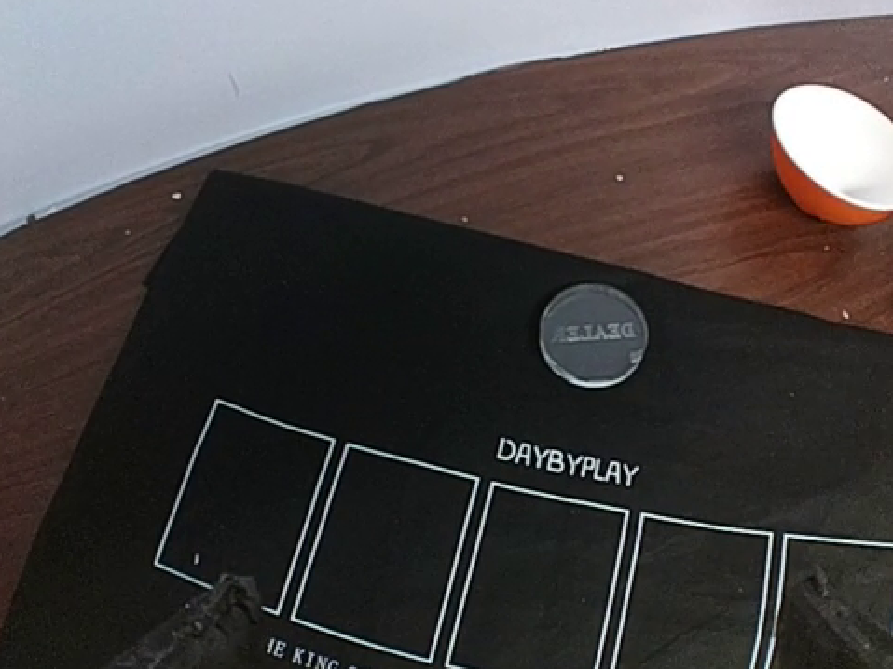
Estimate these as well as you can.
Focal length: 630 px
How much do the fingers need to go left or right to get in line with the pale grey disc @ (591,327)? Right: 3.7 cm
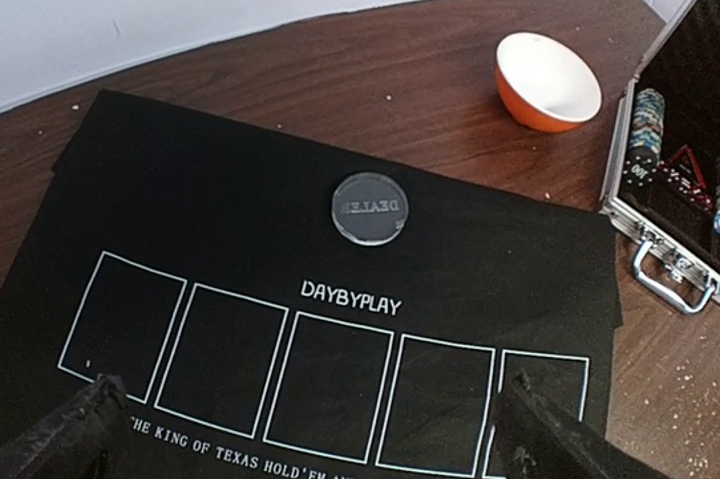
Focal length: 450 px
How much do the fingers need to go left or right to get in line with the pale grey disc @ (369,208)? Right: 4.4 cm
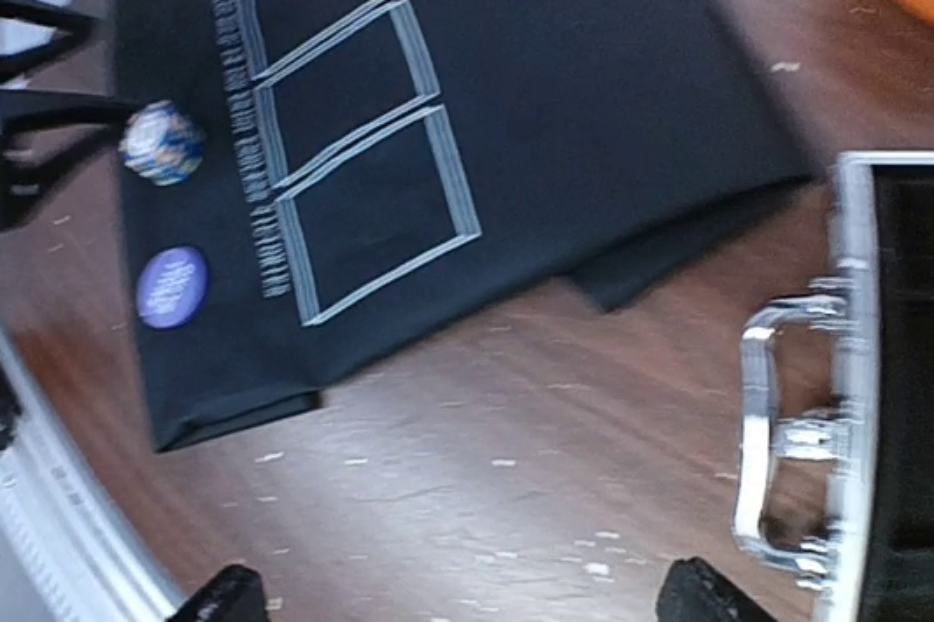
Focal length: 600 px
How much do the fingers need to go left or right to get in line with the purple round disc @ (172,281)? Left: 16.3 cm
